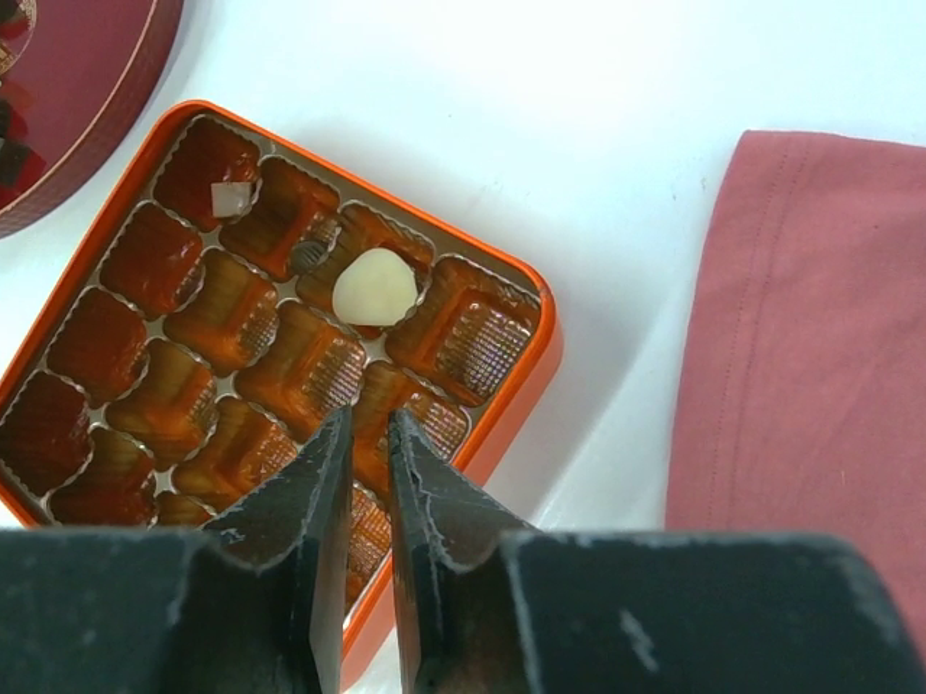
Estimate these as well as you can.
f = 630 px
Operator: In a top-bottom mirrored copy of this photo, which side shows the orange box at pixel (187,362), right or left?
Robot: left
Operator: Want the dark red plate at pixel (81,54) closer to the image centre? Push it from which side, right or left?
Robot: left
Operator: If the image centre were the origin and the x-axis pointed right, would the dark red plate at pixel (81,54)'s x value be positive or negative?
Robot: negative
